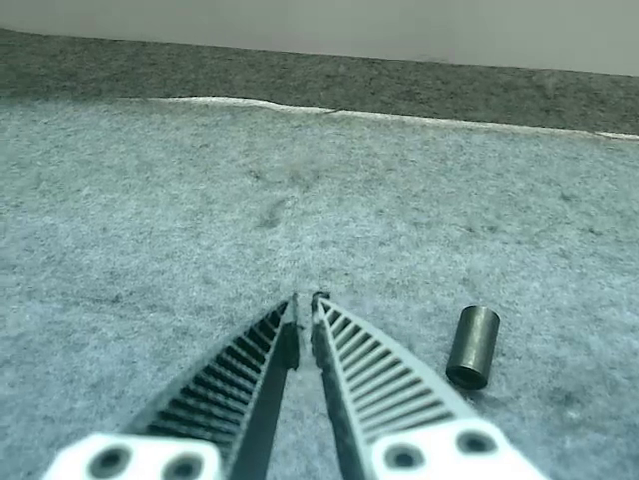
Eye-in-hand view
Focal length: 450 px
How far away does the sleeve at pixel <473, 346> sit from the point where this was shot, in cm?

About 20 centimeters

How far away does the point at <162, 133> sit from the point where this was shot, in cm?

About 33 centimeters

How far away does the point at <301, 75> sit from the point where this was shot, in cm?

About 40 centimeters

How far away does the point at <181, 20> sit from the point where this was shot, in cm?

About 42 centimeters

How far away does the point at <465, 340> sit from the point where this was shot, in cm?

About 20 centimeters

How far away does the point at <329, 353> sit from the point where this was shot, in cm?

About 11 centimeters

